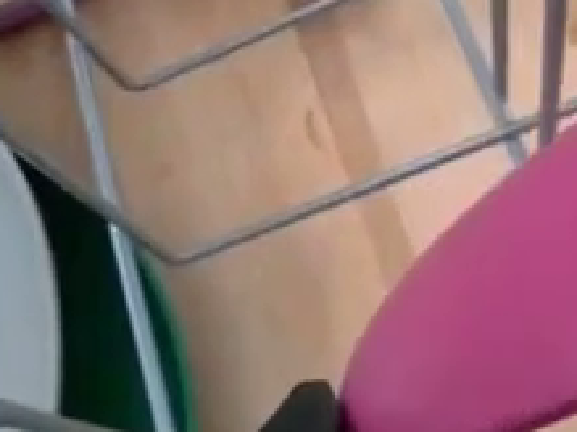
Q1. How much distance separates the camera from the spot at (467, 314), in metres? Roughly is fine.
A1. 0.08 m

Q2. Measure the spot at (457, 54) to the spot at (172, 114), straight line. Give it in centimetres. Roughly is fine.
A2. 11 cm

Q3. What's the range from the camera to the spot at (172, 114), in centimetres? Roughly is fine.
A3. 34 cm

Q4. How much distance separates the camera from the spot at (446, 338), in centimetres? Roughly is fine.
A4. 8 cm

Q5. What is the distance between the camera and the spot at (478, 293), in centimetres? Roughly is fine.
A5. 7 cm

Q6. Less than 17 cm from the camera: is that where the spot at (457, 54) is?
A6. no

